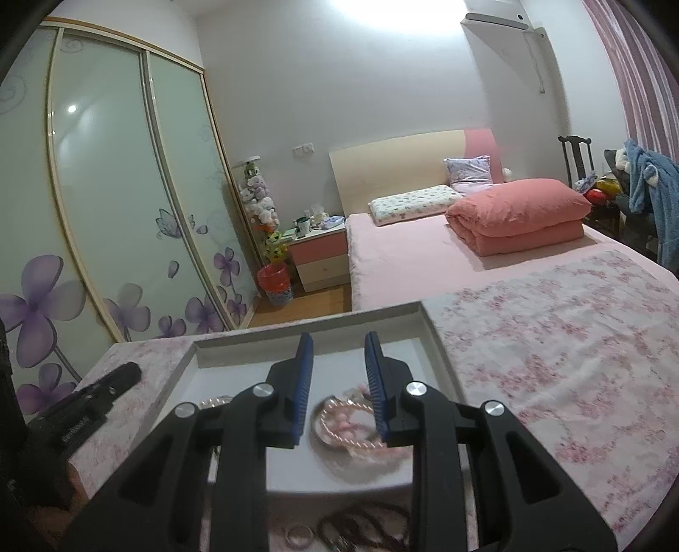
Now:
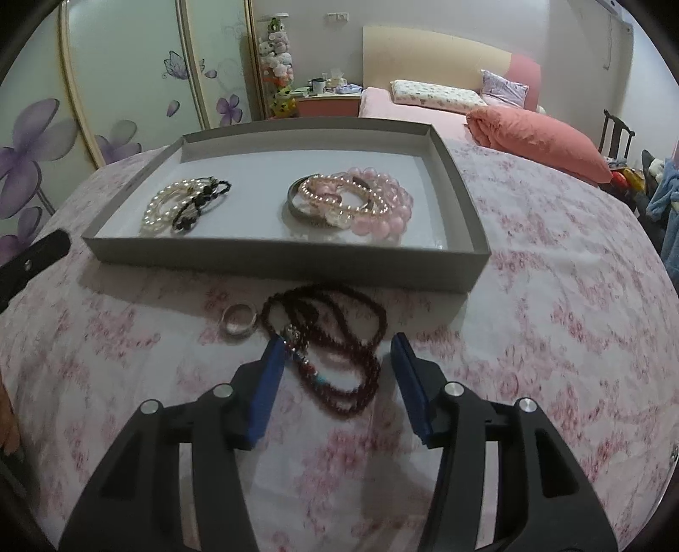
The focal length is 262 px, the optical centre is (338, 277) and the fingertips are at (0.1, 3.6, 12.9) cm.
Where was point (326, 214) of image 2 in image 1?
[349, 449]
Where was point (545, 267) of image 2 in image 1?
[545, 413]
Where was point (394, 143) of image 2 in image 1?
[390, 329]
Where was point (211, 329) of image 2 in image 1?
[279, 542]
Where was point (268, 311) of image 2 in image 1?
[321, 527]
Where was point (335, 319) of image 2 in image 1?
[372, 525]
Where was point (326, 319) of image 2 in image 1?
[366, 526]
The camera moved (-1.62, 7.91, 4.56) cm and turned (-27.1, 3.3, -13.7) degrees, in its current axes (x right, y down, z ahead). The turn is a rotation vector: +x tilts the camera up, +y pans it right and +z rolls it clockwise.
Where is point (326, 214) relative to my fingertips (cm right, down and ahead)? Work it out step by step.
Same point in image 1: (349, 449)
Lens distortion: too large to triangulate
Estimated depth ~ 16.8 cm
Right of the camera = (x - centre x) * depth / focal length = (326 - 338) * 16.8 / 262 = -0.8 cm
Down from the camera = (y - centre y) * depth / focal length = (214 - 277) * 16.8 / 262 = -4.0 cm
Offset = (right, down, depth) - fingertips = (-0.8, -4.0, 16.8) - (0.1, 3.6, 12.9) = (-0.9, -7.6, 3.9) cm
Between the fingers? no
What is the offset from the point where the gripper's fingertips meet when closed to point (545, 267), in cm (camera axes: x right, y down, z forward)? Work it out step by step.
Same point in image 1: (545, 413)
Lens distortion: large, but it has little effect on this depth
Corrected for the turn = (545, 413) rotated by (27.1, -3.3, 13.7) degrees = (477, 312)
Disparity in x = 477 - 545 = -68 px
Pixels from centre = 477 - 338 = 139 px
Depth = (focal length * move right - pixels from centre * move ahead) / disparity = (262 * (-1.62) - 139 * 4.56) / (-68) = (-424.44 - 633.84) / (-68) = -1058.28 / (-68) = 15.6 cm
Right of the camera ~ 16.1 cm
Down from the camera ~ -0.8 cm
Offset = (right, down, depth) - fingertips = (16.1, -0.8, 15.6) - (0.1, 3.6, 12.9) = (16.0, -4.4, 2.7) cm
Between the fingers? no
